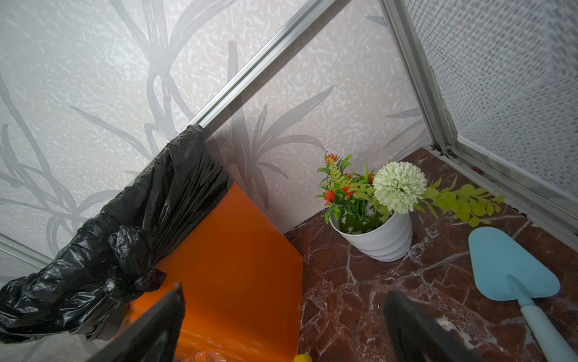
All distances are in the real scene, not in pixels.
Straight-line distance, the spot at (150, 292) to the spot at (96, 12): 49 cm.
A straight line from the spot at (67, 331) to the spot at (253, 50) would be 47 cm long.
From the lens, the spot at (67, 331) is about 20 cm away.
Of the spot at (269, 165) and the spot at (415, 14), the lower depth value goes to the spot at (415, 14).
The camera depth at the spot at (389, 87) is 46 cm.
Comparing the spot at (150, 292) with the spot at (96, 12), the nearer to the camera is the spot at (150, 292).
